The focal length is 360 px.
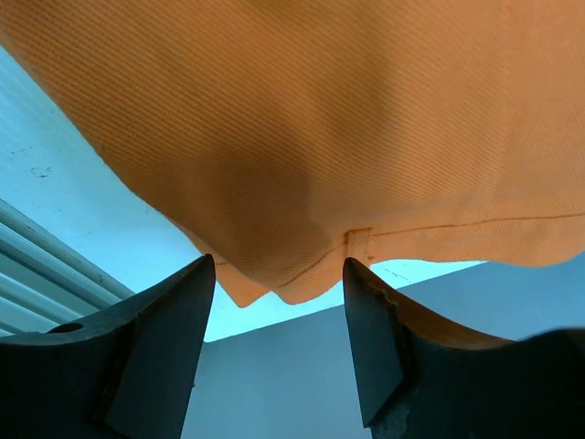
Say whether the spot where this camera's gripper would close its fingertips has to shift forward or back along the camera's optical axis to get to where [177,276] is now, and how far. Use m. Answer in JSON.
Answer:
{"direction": "back", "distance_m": 0.033}

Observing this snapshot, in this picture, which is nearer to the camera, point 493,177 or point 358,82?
point 358,82

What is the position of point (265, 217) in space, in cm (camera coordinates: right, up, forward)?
(-1.2, 0.3, 15.4)

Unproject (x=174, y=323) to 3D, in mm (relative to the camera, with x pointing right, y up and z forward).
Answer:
(-32, -27, 96)

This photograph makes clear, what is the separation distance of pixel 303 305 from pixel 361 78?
0.165 meters

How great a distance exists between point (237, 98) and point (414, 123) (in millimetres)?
64

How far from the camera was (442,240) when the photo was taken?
0.195 metres

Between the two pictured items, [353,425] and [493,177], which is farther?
[353,425]

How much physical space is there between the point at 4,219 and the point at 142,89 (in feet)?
0.330

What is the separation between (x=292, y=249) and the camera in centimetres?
16.6

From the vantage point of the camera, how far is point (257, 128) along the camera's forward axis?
0.402ft

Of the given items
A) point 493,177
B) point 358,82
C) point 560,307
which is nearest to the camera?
point 358,82

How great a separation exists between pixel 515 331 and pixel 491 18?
20.0 centimetres

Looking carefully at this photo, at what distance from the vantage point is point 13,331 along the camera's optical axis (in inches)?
8.52

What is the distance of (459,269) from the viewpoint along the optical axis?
0.837 ft

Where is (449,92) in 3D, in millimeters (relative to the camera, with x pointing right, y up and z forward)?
(55, 47, 125)

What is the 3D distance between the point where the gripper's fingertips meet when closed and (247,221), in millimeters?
23

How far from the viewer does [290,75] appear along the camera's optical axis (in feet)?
0.372

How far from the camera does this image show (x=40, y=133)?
123 millimetres

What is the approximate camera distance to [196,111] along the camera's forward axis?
115 mm

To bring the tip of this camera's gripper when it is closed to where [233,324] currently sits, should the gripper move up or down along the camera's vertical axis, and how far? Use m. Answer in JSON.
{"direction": "down", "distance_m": 0.053}

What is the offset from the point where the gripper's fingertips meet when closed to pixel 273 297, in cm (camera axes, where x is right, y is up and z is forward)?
(-0.6, -3.0, 8.0)

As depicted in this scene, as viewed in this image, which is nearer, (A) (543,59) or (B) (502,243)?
(A) (543,59)

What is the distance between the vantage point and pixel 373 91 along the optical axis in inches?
4.70

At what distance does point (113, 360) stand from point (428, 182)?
0.430 feet

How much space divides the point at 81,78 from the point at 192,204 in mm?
57

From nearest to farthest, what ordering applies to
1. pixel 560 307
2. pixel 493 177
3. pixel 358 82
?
1. pixel 358 82
2. pixel 493 177
3. pixel 560 307
